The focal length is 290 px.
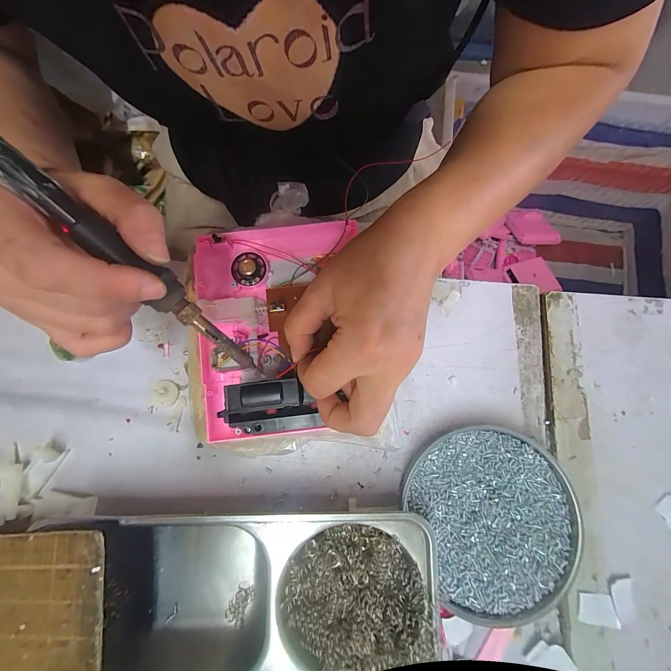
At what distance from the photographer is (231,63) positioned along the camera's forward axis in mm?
164

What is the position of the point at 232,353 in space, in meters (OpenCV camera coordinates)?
(-0.062, 0.011, 0.172)

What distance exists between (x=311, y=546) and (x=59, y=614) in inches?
6.16

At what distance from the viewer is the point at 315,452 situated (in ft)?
0.819

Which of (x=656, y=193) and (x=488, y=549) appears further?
(x=656, y=193)

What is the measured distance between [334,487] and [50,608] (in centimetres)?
19.3

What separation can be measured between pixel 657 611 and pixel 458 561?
0.164 metres

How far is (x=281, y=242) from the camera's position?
0.244m

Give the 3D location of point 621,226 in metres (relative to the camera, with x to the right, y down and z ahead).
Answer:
(0.967, -0.369, 0.973)

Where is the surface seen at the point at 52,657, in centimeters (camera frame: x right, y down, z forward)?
(-17.2, 19.6, 17.5)

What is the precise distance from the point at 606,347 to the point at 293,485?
303mm

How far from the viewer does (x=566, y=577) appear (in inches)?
8.41

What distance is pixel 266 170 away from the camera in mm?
292

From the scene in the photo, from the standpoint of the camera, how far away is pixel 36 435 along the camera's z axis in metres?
0.249

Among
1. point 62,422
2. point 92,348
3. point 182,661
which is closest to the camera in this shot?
point 92,348

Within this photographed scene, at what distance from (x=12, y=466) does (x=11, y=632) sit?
0.118 m

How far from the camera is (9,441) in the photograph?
24.7 centimetres

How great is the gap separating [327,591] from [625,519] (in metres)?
0.247

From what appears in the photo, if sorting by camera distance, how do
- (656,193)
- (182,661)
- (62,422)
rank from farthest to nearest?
(656,193) > (62,422) > (182,661)

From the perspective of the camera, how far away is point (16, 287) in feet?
0.445

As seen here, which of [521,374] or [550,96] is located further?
[521,374]

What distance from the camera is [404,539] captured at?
7.92 inches
